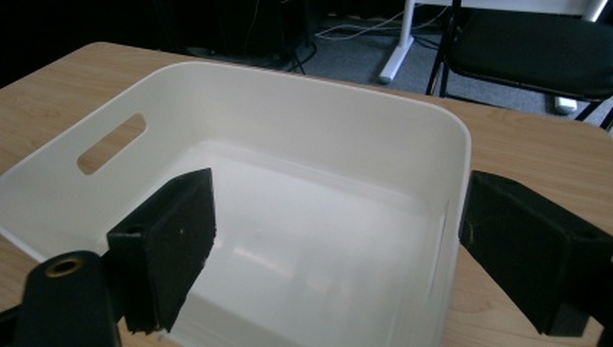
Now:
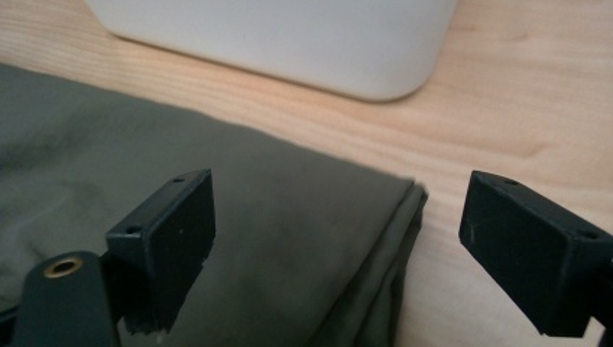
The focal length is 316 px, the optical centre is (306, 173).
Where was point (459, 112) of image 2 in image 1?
out of view
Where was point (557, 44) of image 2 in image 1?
[519, 321]
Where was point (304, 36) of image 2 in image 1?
out of view
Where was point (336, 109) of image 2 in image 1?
out of view
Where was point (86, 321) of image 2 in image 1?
on the gripper
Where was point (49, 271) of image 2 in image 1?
on the gripper
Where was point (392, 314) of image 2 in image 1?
out of view
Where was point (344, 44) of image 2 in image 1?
out of view
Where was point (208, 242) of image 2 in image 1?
on the gripper
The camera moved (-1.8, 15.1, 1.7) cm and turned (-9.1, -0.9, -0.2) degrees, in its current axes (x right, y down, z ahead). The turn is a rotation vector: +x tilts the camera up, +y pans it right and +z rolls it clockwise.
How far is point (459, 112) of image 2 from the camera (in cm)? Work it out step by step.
In image 1: out of view, so can't triangulate
Depth by eye ≈ 17.8 cm
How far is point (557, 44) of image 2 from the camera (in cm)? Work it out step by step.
In image 1: (519, 321)
Lens distortion: small
With the camera's turn undone = (519, 321) rotated by (9.1, 0.9, 0.2) degrees = (513, 265)
Disparity in y = 265 − 44 = 221 px
Pixels from centre = 265 − 173 = 92 px
Depth = (focal length × move down − pixels from centre × move ahead) ÷ disparity = (316 × 15.1 − 92 × 1.7) ÷ 221 = (4771.6 − 156.4) ÷ 221 = 4615.2 ÷ 221 = 20.9 cm
